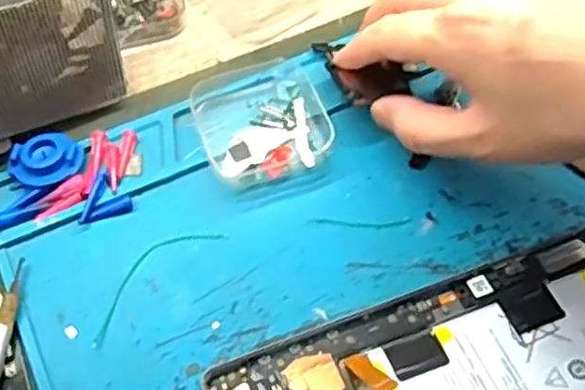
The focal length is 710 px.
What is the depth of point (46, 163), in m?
0.353
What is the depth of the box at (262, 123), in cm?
36.3
